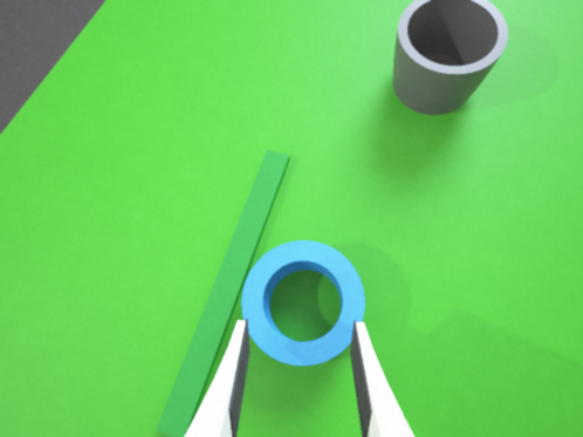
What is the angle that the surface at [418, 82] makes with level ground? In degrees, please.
86
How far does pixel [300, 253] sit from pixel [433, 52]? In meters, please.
0.134
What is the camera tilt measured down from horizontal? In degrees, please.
70
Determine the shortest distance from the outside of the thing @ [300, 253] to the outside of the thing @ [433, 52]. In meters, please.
0.086
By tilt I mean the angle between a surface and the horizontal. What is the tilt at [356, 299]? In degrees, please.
0
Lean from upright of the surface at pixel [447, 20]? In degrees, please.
4
